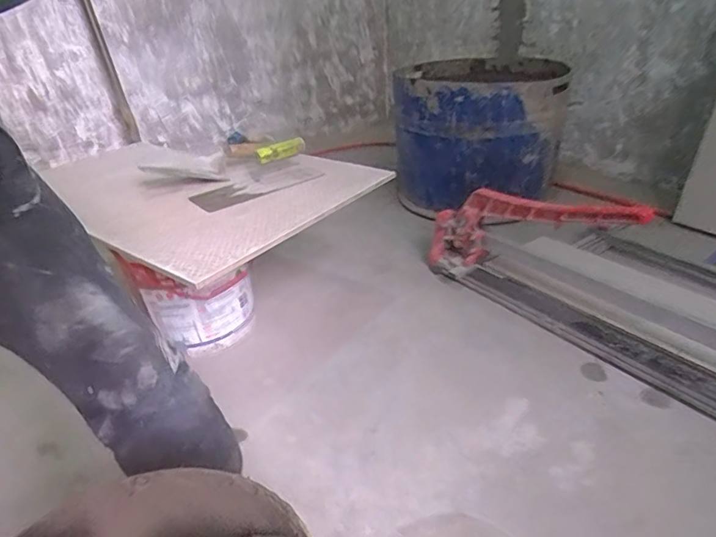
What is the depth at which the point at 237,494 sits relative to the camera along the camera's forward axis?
16.93 inches

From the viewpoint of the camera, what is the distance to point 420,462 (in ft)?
2.729

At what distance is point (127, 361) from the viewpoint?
0.438m

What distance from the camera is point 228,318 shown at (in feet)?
3.621

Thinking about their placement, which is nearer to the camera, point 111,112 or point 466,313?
point 466,313

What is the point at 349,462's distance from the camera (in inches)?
33.48

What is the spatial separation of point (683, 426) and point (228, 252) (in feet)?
2.654

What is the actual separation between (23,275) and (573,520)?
2.494ft

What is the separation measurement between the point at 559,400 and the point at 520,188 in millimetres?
715

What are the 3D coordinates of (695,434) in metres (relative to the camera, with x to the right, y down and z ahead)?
(0.555, 0.274, 0.790)

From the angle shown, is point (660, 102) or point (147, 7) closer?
point (660, 102)

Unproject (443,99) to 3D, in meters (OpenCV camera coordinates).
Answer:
(0.240, -0.476, 1.355)

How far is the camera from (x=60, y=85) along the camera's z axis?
1722mm

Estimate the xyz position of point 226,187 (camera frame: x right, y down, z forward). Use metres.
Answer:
(-0.272, -0.169, 0.997)

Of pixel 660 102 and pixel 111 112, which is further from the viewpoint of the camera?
pixel 111 112

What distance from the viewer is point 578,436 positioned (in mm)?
830

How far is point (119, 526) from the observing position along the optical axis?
17.40 inches

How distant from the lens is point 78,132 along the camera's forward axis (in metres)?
1.809

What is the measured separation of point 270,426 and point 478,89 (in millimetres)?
981

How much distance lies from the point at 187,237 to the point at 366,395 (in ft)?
1.534

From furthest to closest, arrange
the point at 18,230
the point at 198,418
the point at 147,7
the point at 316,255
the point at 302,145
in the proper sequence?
the point at 147,7
the point at 316,255
the point at 302,145
the point at 198,418
the point at 18,230

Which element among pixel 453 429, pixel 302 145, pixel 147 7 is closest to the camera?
pixel 453 429

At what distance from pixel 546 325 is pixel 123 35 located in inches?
69.22
